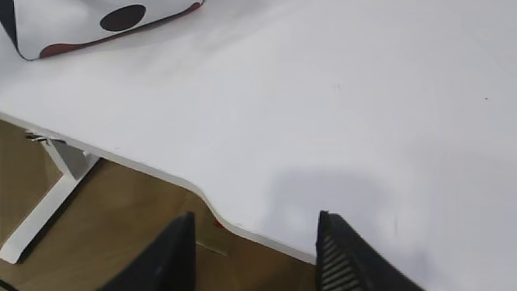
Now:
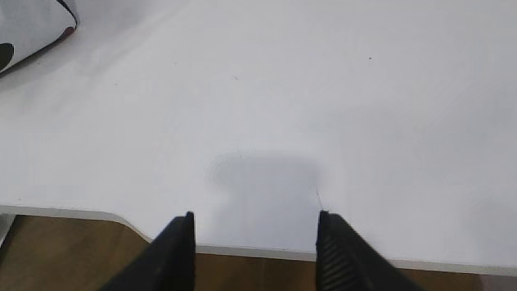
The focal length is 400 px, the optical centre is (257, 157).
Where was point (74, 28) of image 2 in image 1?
[200, 4]
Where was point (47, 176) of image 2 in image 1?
[143, 133]
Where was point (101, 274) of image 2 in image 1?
[155, 235]
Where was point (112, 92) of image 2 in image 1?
[219, 71]
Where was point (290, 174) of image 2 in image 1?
[370, 195]
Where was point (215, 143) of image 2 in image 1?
[302, 144]
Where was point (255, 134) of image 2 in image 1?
[344, 146]
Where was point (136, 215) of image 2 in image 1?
[211, 191]
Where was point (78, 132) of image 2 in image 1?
[180, 100]
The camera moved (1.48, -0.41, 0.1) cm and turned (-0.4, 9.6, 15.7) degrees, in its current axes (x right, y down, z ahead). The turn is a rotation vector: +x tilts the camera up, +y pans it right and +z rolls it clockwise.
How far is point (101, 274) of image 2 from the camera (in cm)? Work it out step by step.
Same point in image 1: (155, 235)
Lens distortion: small
Without the rotation = (155, 235) rotated by (0.4, -9.6, -15.7) degrees = (107, 272)
Disparity in x = 107 - 101 = 6 px, too small to triangulate
Depth by eye ≈ 119.6 cm
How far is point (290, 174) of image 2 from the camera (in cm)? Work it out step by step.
Same point in image 1: (370, 195)
Lens distortion: small
Without the rotation = (370, 195) rotated by (0.4, -9.6, -15.7) degrees = (306, 169)
Disparity in x = 306 - 290 = 16 px
Pixels from centre = 306 - 257 = 49 px
Depth = (focal length · move right - pixels from centre · move ahead) / disparity = (400 · 1.48 - 49 · 0.1) / 16 = (592 - 4.9) / 16 = 587.1 / 16 = 36.7 cm
